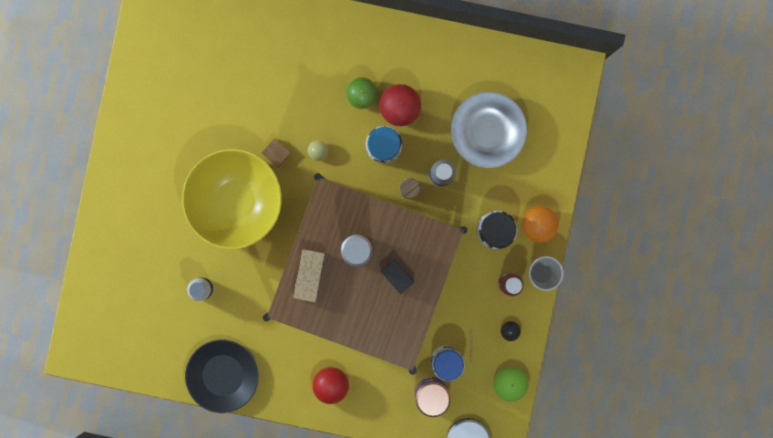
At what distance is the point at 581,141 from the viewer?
3.199m

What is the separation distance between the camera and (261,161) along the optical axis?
10.279 ft

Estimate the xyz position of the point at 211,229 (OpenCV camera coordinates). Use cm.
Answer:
(-33.9, 2.0, 316.8)

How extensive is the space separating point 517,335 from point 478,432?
0.664 feet

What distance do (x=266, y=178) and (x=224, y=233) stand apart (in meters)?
0.134

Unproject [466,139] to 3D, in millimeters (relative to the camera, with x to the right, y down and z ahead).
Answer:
(155, -155, 3191)

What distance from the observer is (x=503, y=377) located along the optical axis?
313.9cm

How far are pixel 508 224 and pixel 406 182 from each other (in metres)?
0.211

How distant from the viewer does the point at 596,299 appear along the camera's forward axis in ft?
12.824

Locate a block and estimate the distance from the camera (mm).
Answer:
(396, 276), 2856 mm

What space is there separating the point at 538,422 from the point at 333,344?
88.4 cm

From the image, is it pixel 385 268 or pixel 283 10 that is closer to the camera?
pixel 385 268

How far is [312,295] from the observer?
2.854 m

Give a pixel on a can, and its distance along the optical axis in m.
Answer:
(356,250), 2.751 m

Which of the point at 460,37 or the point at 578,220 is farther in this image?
the point at 578,220

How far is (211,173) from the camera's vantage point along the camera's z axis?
3.177m

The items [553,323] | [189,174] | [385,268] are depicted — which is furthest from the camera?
[553,323]

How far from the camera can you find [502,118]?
10.482 feet

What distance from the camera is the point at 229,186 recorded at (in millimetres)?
3194
